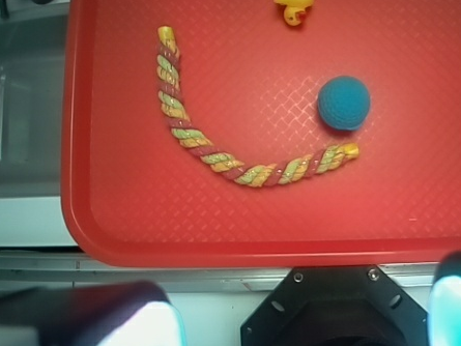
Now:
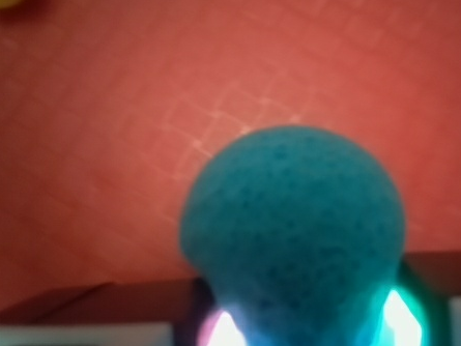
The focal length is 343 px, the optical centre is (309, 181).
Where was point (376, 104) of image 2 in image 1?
[387, 79]
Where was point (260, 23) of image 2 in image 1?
[361, 48]
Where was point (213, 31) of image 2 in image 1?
[348, 48]
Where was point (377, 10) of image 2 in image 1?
[396, 52]
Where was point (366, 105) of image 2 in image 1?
[384, 78]
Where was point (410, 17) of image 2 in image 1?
[405, 56]
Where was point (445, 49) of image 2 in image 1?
[413, 68]
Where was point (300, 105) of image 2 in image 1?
[366, 74]
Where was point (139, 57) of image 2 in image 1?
[326, 50]
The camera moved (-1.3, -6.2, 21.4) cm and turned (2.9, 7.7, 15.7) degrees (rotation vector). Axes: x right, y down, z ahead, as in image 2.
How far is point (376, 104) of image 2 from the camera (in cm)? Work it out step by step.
In image 1: (387, 79)
Lens distortion: small
With the camera's turn undone = (387, 79) rotated by (-2.9, -7.7, -15.7) degrees = (312, 88)
Disparity in x = 312 − 376 = -64 px
Pixels from centre = 312 − 309 = 3 px
Depth = (focal length × move right − pixels from centre × move ahead) / disparity = (343 × (-1.3) − 3 × 21.4) / (-64) = (-445.9 − 64.2) / (-64) = -510.1 / (-64) = 8.0 cm
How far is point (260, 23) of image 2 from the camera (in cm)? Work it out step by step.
In image 1: (361, 48)
Lens distortion: small
With the camera's turn undone = (361, 48) rotated by (-2.9, -7.7, -15.7) degrees = (280, 65)
Disparity in y = 65 − 23 = 42 px
Pixels from centre = 65 − 181 = -116 px
Depth = (focal length × move down − pixels from centre × move ahead) / disparity = (343 × (-6.2) − (-116) × 21.4) / 42 = (-2126.6 − (-2482.4)) / 42 = 355.8 / 42 = 8.5 cm
